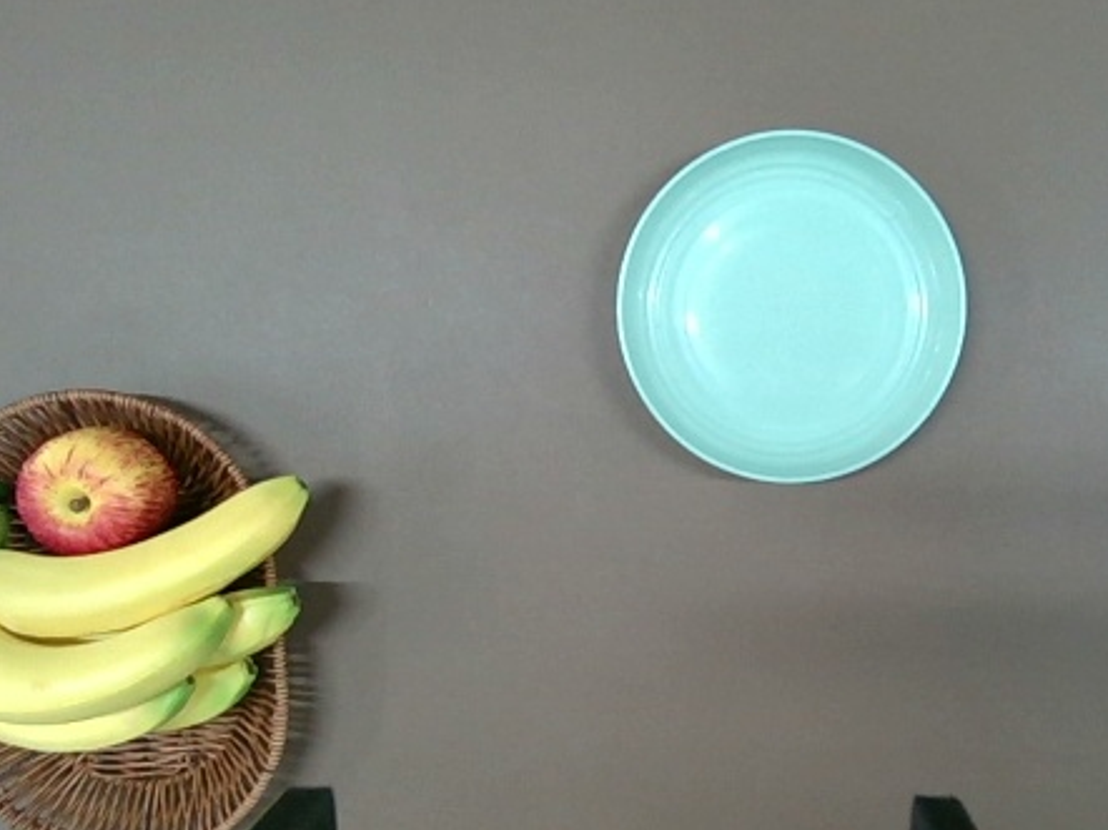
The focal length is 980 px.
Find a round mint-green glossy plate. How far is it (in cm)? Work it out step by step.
Pixel: (793, 307)
Edges: (790, 131), (790, 482)
Apparent size = 482 - 131 = 351 px
Physical size ~ 19.8 cm
Depth = focal length * physical size / apparent size = 980 * 19.8 / 351 = 55.3 cm
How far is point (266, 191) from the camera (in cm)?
56.5
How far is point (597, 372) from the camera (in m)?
0.58
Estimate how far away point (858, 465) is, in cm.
56.2
